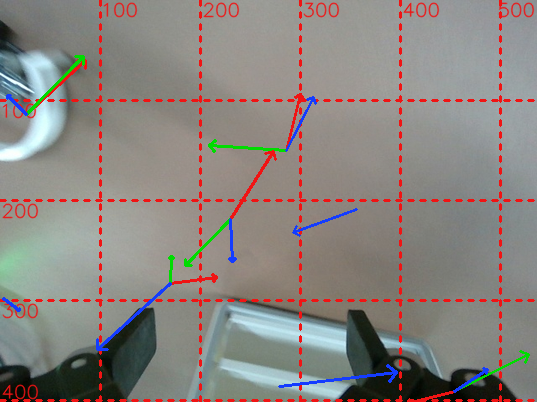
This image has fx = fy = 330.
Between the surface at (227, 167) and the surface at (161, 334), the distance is twelve inches.
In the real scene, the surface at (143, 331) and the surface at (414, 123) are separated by eleven inches, point to point.
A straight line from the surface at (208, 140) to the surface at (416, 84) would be eight inches long.
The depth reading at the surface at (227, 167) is thirteen inches.
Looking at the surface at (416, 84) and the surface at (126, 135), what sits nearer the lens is the surface at (416, 84).
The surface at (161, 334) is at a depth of twenty inches.
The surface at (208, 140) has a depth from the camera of thirteen inches.
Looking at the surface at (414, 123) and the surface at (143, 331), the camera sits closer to the surface at (143, 331).
